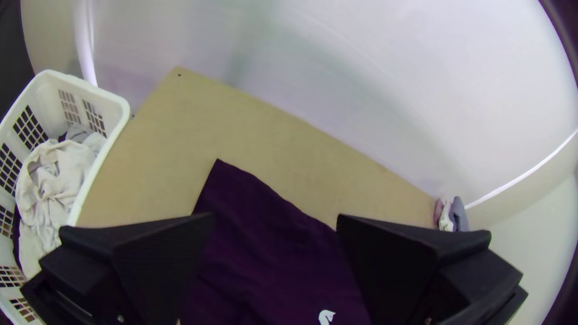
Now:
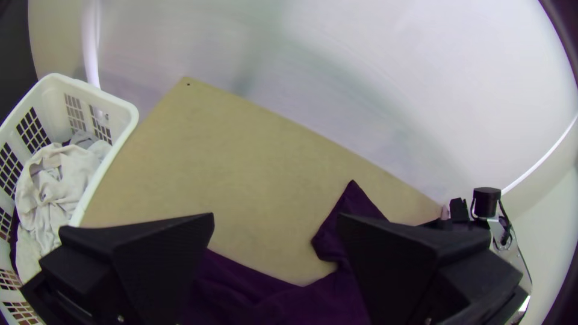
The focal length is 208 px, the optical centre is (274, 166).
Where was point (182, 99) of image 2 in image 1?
[174, 91]
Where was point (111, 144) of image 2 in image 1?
[106, 137]
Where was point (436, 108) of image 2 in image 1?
[434, 104]
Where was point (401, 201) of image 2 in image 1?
[394, 196]
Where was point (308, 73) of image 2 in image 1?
[303, 64]
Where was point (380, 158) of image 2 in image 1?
[375, 150]
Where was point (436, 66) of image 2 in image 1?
[437, 62]
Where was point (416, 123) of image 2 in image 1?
[413, 117]
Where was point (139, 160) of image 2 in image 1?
[132, 156]
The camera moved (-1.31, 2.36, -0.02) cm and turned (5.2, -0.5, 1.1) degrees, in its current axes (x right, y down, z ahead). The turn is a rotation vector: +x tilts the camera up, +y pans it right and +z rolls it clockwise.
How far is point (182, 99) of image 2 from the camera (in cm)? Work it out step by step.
Same point in image 1: (174, 91)
Lens distortion: too large to triangulate
Estimated depth ≈ 38.0 cm
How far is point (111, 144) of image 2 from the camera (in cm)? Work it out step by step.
Same point in image 1: (106, 137)
Lens distortion: too large to triangulate
Estimated depth ≈ 39.5 cm
